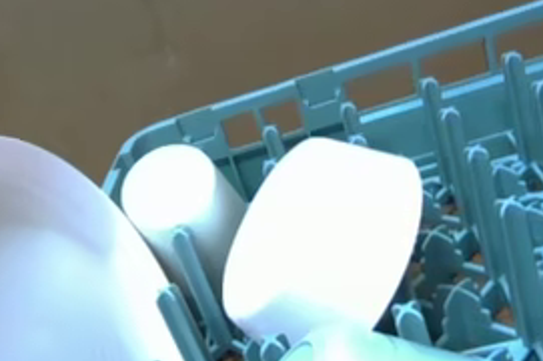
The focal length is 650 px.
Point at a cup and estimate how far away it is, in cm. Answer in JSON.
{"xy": [317, 261], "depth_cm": 27.3}
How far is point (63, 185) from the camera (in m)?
0.34
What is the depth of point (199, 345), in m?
0.32
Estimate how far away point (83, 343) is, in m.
0.32
